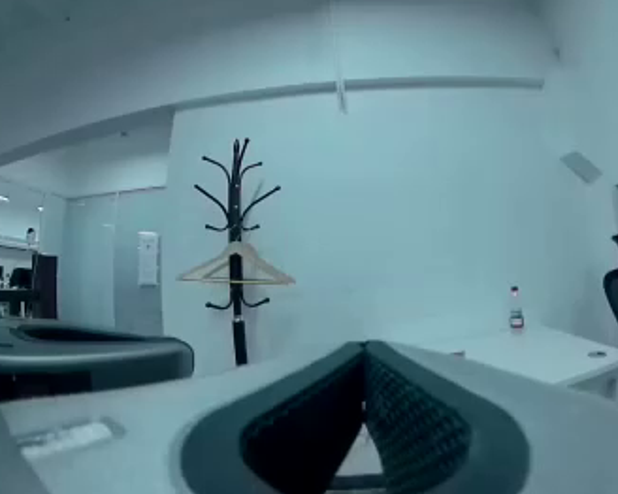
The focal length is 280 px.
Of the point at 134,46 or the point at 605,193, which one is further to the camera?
the point at 134,46

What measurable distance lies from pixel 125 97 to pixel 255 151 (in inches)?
44.01

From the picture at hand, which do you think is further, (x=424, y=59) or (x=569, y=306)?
(x=424, y=59)

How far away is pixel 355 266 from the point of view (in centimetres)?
138.9

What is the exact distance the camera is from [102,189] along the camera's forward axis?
4.171 metres

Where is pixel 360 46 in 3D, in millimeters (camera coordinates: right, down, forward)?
(273, -1191, 1408)

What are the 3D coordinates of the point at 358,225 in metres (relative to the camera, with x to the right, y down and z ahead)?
(0.247, -0.105, 1.401)

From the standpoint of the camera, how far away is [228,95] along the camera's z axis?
1540 mm

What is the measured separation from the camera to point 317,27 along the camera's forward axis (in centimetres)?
147.4

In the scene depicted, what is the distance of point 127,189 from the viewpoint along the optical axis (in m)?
4.109

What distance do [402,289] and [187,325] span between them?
1.138 m

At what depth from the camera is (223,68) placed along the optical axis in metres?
1.562

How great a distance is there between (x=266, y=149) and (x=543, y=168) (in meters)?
1.595

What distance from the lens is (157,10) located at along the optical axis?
175.4 centimetres

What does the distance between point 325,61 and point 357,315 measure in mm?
1425

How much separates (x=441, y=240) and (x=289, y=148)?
95.0cm

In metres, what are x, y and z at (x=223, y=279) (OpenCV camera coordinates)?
(-0.367, 0.145, 1.242)

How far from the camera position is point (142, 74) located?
168.7 centimetres

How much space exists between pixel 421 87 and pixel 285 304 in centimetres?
142.3

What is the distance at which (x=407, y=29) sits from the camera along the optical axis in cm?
135.9
